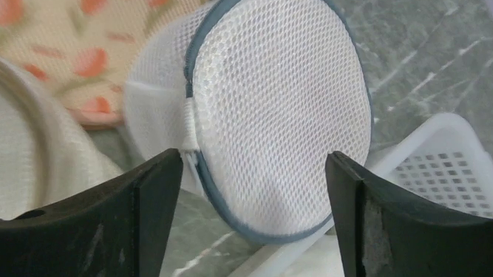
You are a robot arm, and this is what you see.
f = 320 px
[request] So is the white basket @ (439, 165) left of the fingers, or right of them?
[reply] Right.
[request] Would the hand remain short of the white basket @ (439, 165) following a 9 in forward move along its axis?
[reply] No.
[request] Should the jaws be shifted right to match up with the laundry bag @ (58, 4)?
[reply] No.
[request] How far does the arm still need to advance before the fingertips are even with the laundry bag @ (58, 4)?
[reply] 14.9 cm.
